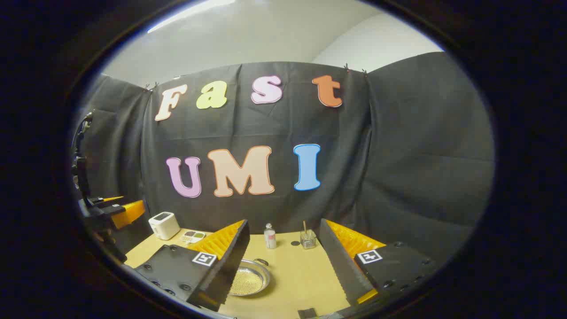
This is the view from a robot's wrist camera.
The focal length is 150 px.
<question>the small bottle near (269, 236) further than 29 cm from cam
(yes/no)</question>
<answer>yes</answer>
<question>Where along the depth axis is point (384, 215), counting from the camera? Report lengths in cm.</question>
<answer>65.7 cm</answer>
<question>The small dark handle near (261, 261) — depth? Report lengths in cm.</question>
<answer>52.7 cm</answer>
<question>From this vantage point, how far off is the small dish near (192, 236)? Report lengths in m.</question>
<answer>0.701 m</answer>
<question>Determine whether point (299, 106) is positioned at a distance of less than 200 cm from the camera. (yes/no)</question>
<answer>yes</answer>
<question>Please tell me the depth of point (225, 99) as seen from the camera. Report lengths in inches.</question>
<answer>29.9 in</answer>
